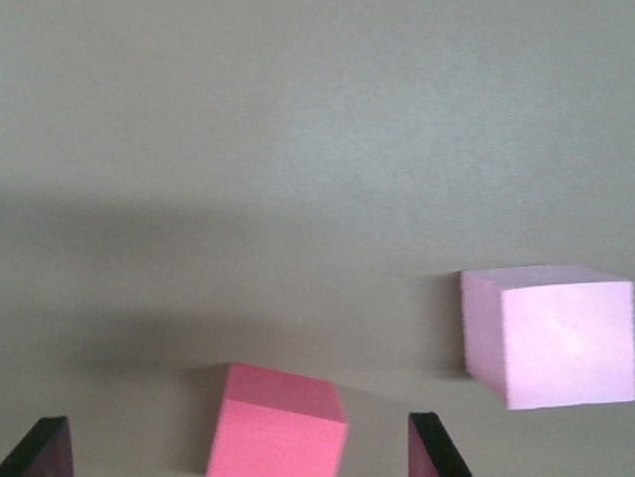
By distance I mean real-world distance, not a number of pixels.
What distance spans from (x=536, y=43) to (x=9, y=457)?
0.318 metres

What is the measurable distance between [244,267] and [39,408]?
0.145m

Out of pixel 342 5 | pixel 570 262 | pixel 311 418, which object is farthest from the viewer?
pixel 570 262

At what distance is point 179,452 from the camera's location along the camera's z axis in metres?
0.332

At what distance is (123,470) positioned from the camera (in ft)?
1.085

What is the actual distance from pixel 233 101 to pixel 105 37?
79mm

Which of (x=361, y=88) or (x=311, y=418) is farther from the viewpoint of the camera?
(x=361, y=88)

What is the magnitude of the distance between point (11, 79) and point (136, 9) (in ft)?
0.263

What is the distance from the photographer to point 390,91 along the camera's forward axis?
32.0cm

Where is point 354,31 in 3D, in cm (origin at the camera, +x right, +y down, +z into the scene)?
(2.0, -11.5, 31.5)

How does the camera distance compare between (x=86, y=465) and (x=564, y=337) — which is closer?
(x=564, y=337)

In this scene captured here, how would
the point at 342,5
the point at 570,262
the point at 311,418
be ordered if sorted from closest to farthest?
the point at 311,418, the point at 342,5, the point at 570,262

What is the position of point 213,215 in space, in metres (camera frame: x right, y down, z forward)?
(-0.059, -0.013, 0.320)

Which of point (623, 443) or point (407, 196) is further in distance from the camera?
point (623, 443)

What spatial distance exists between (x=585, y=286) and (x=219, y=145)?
0.652ft

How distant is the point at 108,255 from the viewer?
0.317 m

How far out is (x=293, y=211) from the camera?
1.059 feet

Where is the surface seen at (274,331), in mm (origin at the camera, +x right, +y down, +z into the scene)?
(-25, 53, 329)

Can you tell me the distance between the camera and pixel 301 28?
31.3cm

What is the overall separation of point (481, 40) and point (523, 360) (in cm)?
17.3

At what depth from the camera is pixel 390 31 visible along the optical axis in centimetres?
31.6

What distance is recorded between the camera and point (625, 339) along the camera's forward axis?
0.282m

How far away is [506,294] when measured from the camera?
0.907 feet
